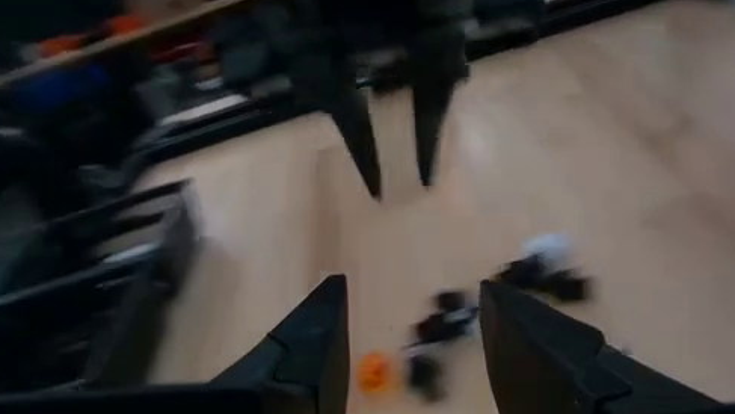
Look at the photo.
Tell me the distance from the viewpoint to the spot at pixel (x=199, y=59). Measure in millimetres. Just the number.
2513
For the spot at pixel (x=301, y=384) and the spot at pixel (x=438, y=308), which is farther from the camera?
spot at pixel (x=438, y=308)
camera distance: the spot at pixel (x=210, y=301) less than the spot at pixel (x=385, y=367)?
nope
How far away from the viewer does the spot at pixel (x=720, y=230) sit (millimetres)? Just the number.
271
